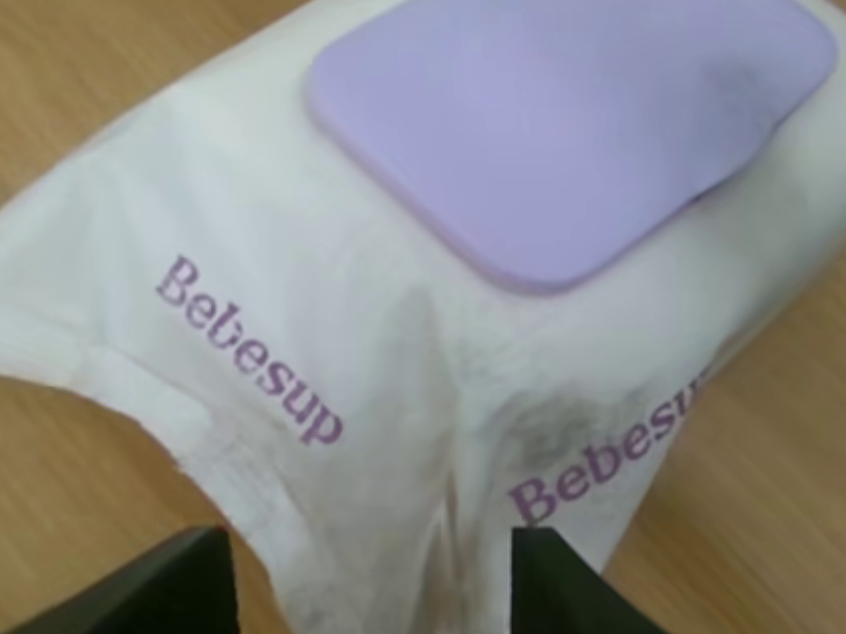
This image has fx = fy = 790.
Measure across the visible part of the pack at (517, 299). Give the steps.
Physical size ≈ 11.2 cm
Opposite edges: (256, 35), (668, 451)
Size in the image = sqrt((668 - 256)^2 + (451 - 35)^2) = 585 px
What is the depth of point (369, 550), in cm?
13.5
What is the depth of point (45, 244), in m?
0.144
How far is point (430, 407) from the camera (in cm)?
12.7
